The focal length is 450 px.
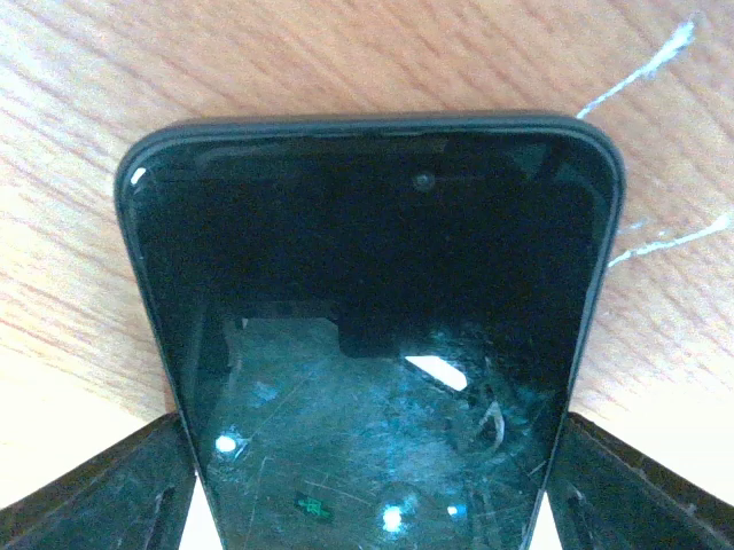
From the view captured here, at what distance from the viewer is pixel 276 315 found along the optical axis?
0.08 metres

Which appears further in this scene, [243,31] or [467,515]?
[467,515]

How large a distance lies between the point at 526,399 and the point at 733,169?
0.168 feet

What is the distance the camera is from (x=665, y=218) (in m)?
0.07

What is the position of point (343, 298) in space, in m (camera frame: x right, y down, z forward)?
(-0.003, 0.004, 0.075)

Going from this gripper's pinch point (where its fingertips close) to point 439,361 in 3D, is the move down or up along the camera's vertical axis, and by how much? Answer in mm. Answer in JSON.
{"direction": "up", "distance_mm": 20}

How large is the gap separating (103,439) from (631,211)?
113 millimetres

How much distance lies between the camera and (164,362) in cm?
8.1

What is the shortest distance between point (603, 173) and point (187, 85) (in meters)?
0.06

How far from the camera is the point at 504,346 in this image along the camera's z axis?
7.9 cm

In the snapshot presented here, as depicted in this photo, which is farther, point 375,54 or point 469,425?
point 469,425

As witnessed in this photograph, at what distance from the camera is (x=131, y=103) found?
64mm

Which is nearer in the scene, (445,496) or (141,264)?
(141,264)

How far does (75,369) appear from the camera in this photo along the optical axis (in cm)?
8.7

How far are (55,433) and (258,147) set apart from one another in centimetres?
7.9

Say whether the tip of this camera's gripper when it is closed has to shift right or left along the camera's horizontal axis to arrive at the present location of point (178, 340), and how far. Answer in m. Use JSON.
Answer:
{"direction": "left", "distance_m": 0.034}

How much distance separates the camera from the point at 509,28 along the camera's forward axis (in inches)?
2.39

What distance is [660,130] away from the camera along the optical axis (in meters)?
0.07

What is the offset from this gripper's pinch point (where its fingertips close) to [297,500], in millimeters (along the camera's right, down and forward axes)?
(-16, 14, 2)

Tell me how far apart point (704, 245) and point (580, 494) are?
1.91 inches

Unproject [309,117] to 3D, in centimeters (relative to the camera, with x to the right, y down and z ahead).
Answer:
(-0.8, -2.3, 6.5)

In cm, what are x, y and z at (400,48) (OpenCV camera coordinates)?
(0.5, -3.2, 6.2)

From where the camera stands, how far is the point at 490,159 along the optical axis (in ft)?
0.21

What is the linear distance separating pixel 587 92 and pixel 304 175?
4.3 cm

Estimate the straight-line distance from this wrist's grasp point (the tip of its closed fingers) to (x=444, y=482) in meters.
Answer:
0.02
